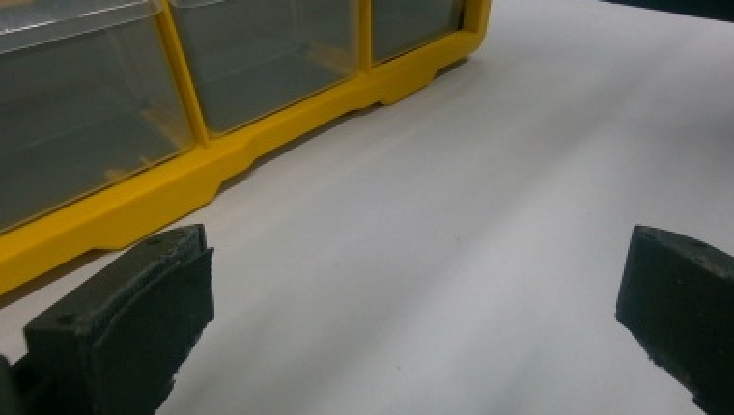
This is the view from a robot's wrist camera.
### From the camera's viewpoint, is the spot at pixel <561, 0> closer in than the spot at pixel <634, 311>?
No.

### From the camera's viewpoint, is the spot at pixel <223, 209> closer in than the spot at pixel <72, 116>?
No.

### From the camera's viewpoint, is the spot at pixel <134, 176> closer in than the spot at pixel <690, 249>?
No.

